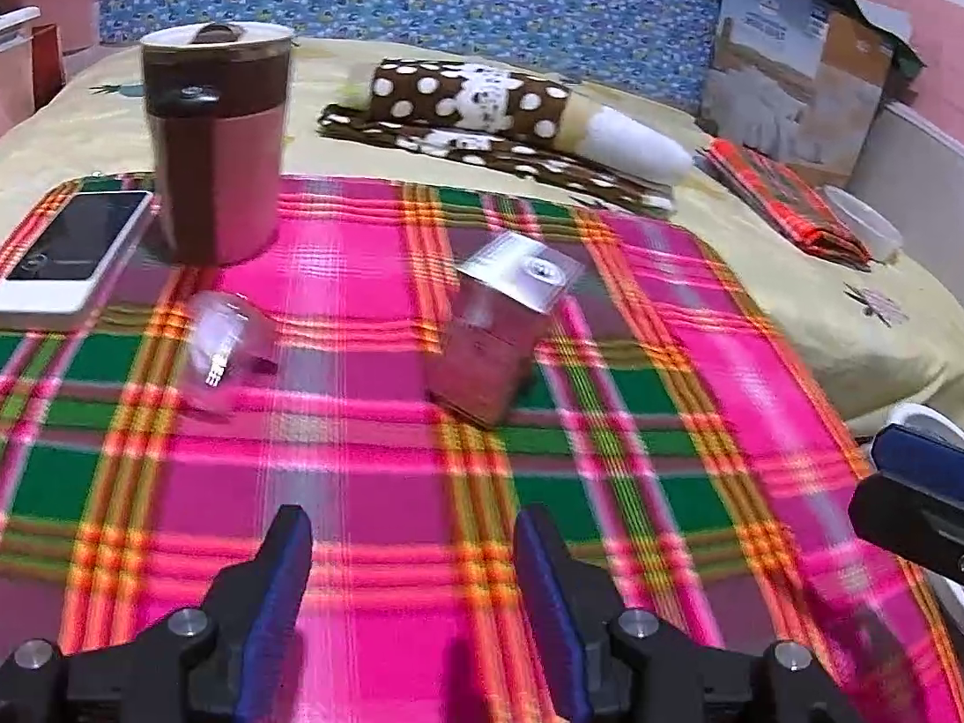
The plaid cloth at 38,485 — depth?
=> 18.2 centimetres
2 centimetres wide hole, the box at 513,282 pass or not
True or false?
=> False
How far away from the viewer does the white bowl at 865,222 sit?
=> 89.9 centimetres
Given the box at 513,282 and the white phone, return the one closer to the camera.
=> The box
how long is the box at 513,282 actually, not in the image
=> 8.2 centimetres
